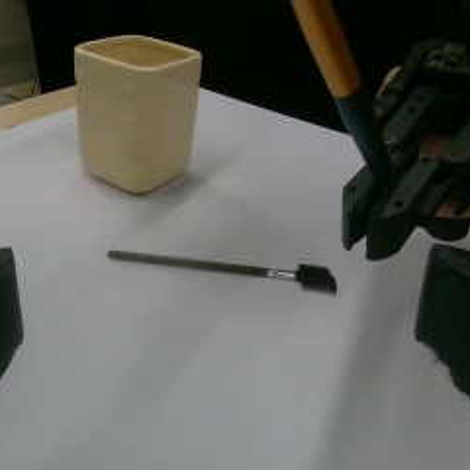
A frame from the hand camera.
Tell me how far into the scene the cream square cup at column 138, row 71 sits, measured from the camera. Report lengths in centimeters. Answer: 30.1 centimeters
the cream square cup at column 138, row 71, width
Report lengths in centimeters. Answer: 9.7 centimeters
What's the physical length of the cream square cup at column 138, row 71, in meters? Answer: 0.140 meters
